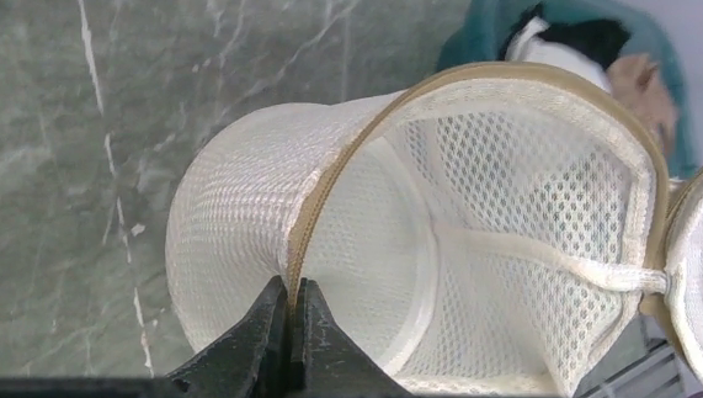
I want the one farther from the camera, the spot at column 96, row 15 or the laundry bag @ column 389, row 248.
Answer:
spot at column 96, row 15
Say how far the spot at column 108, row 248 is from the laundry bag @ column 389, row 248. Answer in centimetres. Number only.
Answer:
19.1
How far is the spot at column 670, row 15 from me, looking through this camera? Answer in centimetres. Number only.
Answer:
66.7
